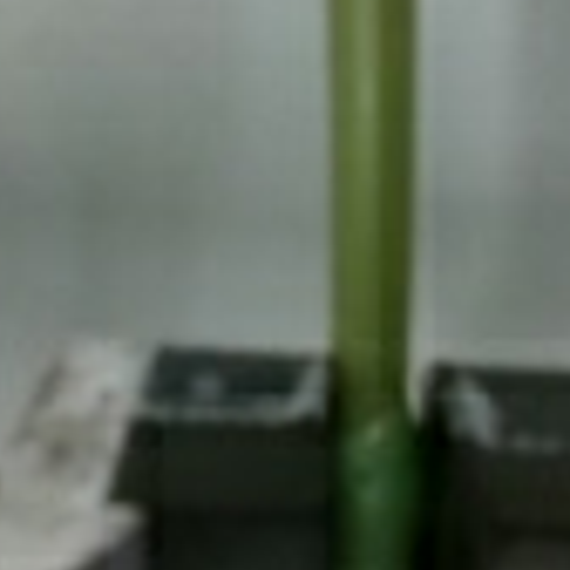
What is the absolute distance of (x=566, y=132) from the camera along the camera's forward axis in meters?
0.132

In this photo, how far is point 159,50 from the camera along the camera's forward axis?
133 mm

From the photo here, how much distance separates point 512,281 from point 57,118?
0.065 m

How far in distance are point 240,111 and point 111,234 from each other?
0.084 feet

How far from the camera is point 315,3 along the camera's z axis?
12.8 cm

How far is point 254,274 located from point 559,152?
45 millimetres

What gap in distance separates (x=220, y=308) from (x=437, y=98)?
0.043m

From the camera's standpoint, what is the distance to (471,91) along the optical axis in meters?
0.131

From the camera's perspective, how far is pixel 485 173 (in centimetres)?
13.5

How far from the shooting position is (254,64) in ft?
0.434

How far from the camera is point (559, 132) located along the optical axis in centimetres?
13.2

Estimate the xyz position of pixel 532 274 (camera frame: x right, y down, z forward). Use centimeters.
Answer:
(3.4, -0.1, 14.0)

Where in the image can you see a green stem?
(369, 193)

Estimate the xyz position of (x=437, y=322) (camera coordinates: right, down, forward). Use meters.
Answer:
(0.022, 0.005, 0.145)

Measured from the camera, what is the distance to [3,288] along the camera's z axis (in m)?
0.149
